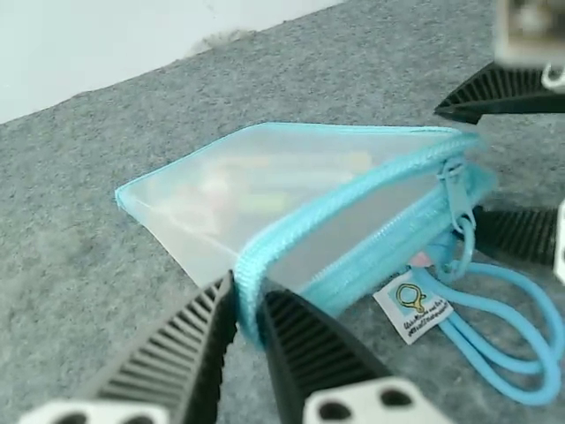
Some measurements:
1. Is the distance from the camera to the white tag at pixel [410, 307] greater than the distance to the zipper slider at pixel [452, 181]? Write 1 for yes and 0 for no.
1
2. Relative to the surface at [513, 344], how far back does the surface at [203, 81] sit (centimeters)? Just the number.
19.3
3. depth of the surface at [180, 368]
Answer in centimeters. Just the number.
8.5
4. camera distance: the surface at [205, 394] less than the surface at [355, 76]? Write 1 for yes and 0 for no.
1
5. Find the depth of the surface at [54, 152]. Answer in centimeters. Just the number.
34.7
6. How far back from the lens is the surface at [307, 215] (centimeters)? Just the number.
12.2
7. what's the real distance the surface at [54, 152] to the zipper slider at pixel [452, 181]
Answer in centimeters. Just the number.
33.2
